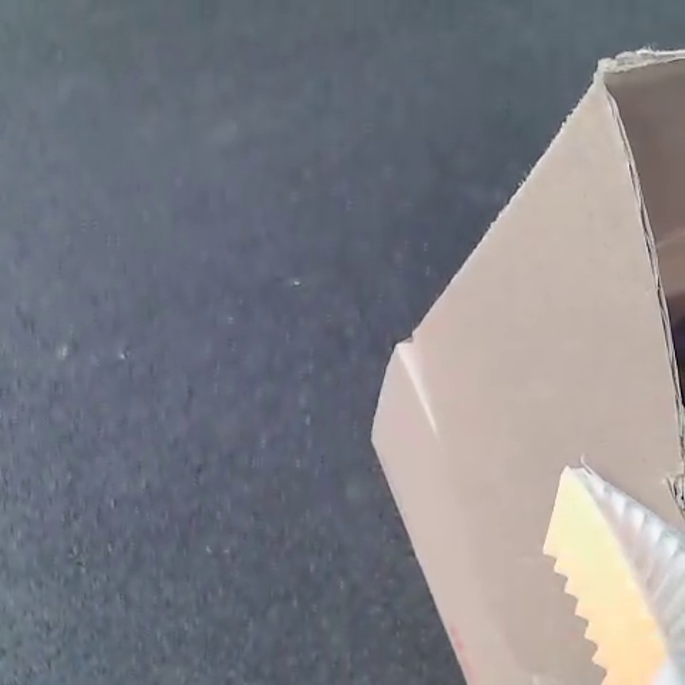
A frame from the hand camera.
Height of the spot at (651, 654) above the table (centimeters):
17.8
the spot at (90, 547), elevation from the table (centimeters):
0.0
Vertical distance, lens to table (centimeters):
27.5
